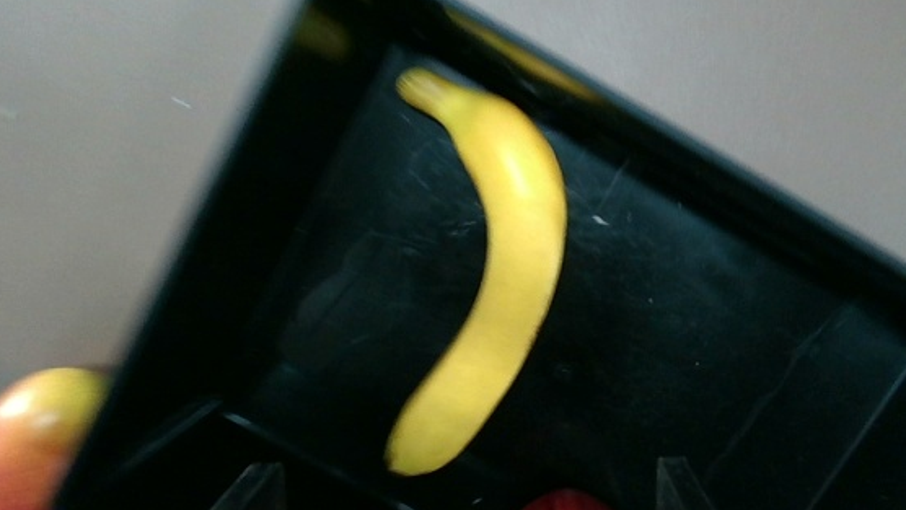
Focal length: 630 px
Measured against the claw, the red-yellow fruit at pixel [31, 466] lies left.
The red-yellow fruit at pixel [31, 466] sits 28.5cm from the camera.
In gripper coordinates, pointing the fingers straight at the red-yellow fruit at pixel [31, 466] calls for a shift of 21.0cm left and 5.3cm down.
